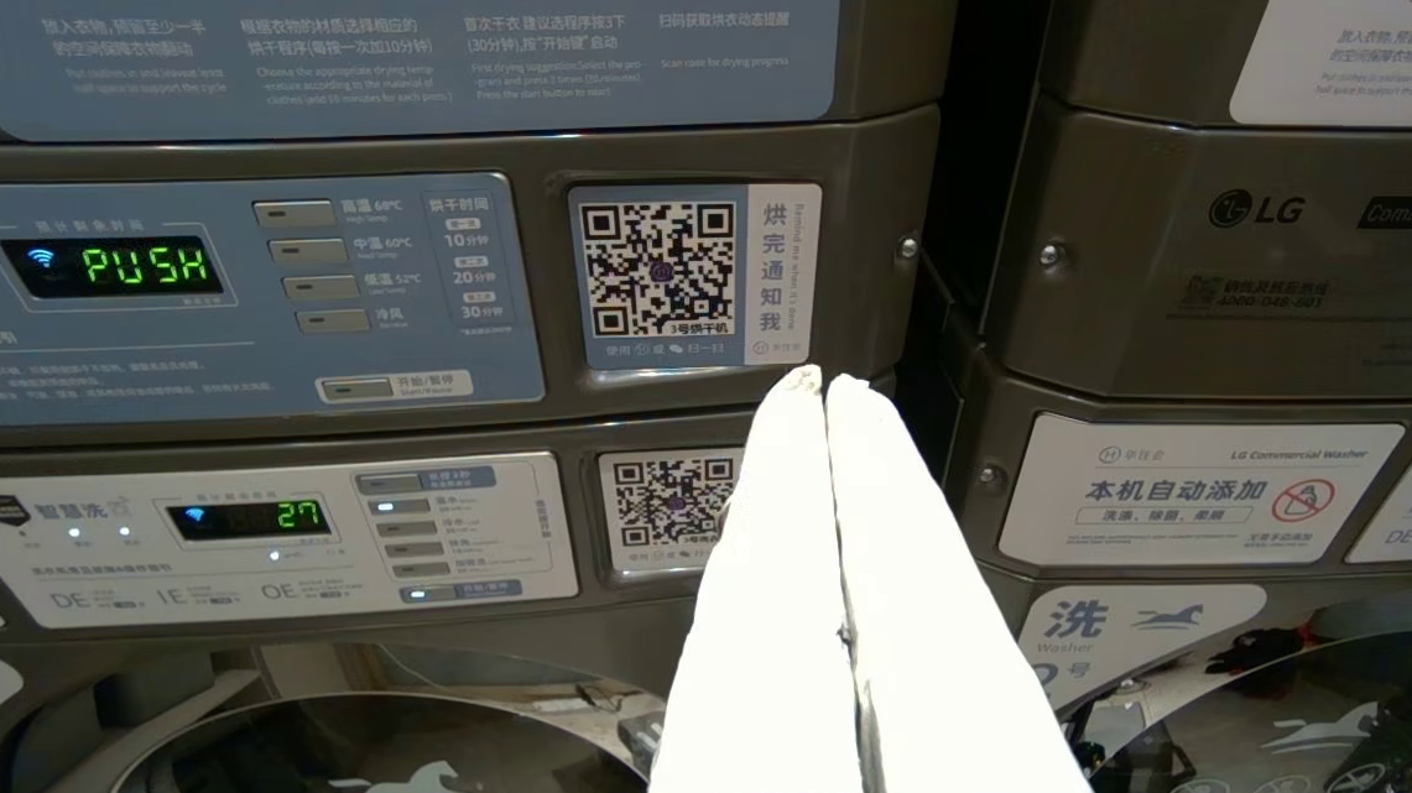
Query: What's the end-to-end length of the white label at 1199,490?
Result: 0.195 m
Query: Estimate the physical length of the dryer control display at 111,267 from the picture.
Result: 0.075 m
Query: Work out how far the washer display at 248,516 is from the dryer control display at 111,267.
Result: 0.133 m
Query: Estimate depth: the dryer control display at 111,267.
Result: 0.310 m
